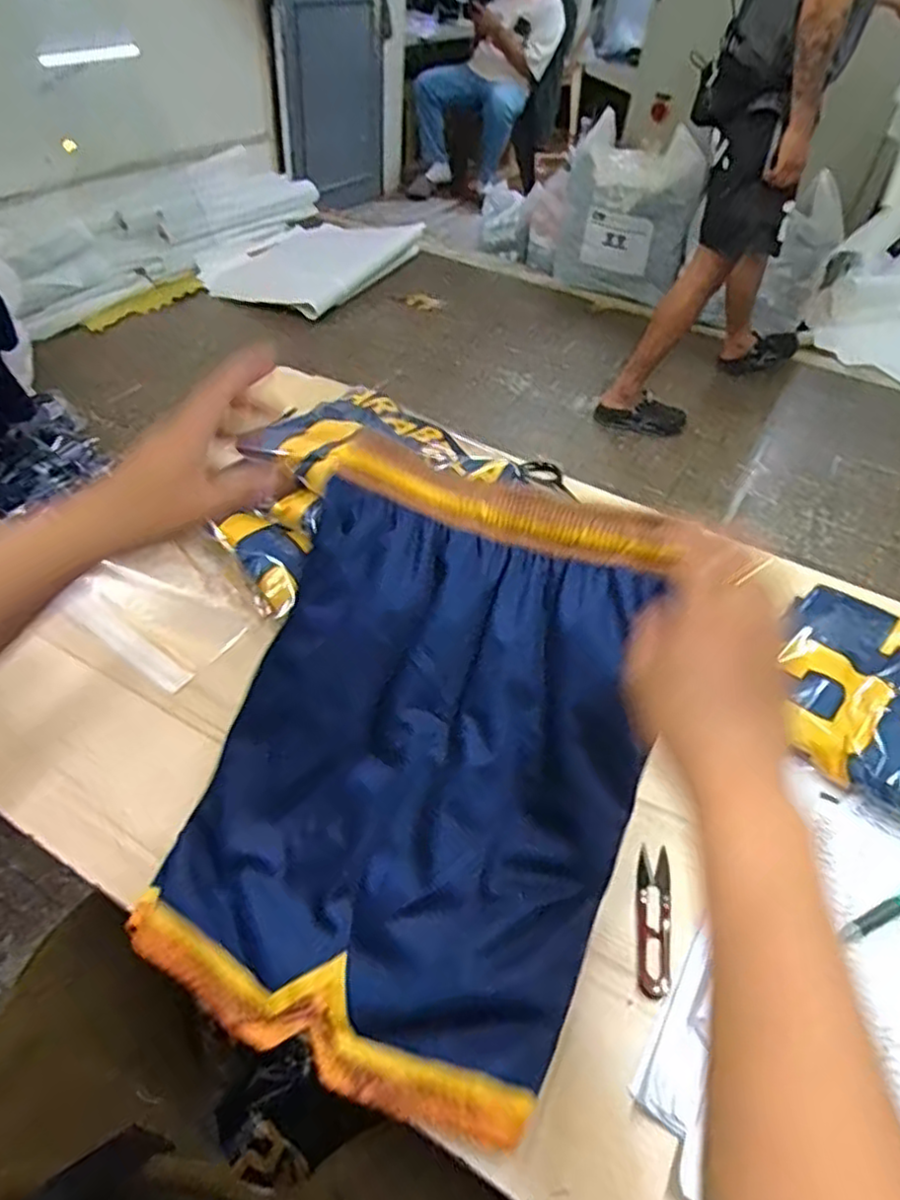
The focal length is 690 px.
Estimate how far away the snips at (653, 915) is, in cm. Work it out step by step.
Edge pixels: (660, 848), (659, 1001)
Physical size ≈ 10.8 cm
Apparent size = √((660 - 659)² + (1001 - 848)²) = 153 px
Depth = focal length × physical size / apparent size = 690 × 10.8 / 153 = 48.7 cm
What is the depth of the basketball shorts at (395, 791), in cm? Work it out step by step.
Edge pixels: (532, 491), (331, 1091)
Physical size ≈ 44.7 cm
Apparent size = √((532 - 331)² + (1091 - 491)²) = 633 px
Depth = focal length × physical size / apparent size = 690 × 44.7 / 633 = 48.7 cm
